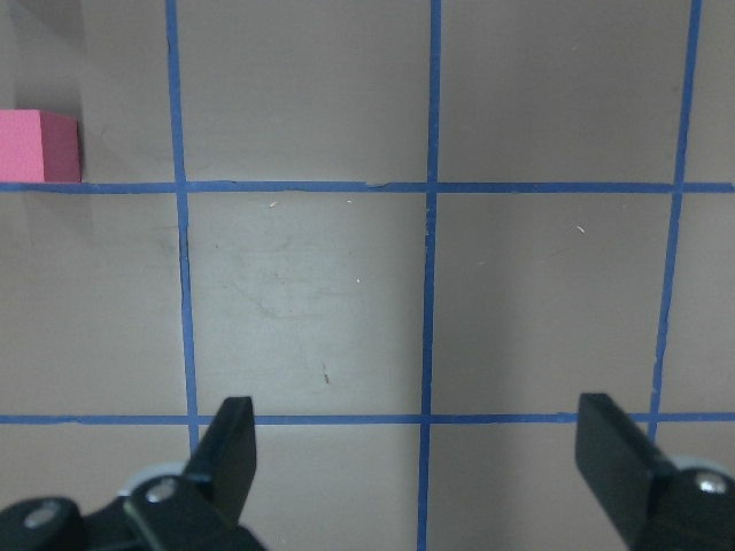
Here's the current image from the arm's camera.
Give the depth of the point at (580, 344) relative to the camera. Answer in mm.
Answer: approx. 543 millimeters
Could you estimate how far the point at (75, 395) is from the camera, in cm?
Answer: approx. 54.1 centimeters
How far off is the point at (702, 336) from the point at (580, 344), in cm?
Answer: approx. 12.5 centimeters
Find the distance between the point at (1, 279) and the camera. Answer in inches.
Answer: approx. 20.5 inches
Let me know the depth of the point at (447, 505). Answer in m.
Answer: approx. 0.571 meters
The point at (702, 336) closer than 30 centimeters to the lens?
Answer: no
